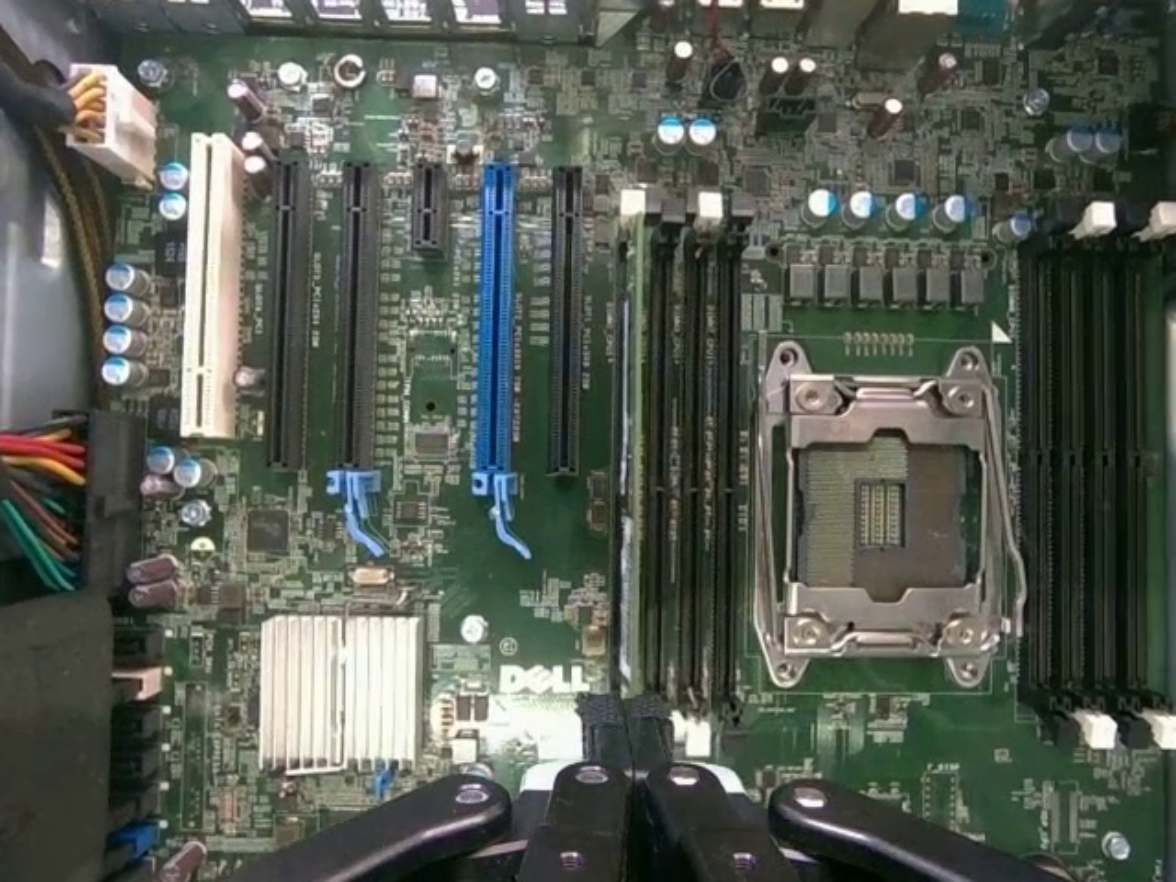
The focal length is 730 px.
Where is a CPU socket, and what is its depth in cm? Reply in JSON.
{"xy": [888, 555], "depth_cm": 21.5}
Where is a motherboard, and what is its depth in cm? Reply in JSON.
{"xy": [701, 362], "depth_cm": 21.6}
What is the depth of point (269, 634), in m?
0.203
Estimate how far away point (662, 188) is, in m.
0.216
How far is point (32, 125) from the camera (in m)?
0.187
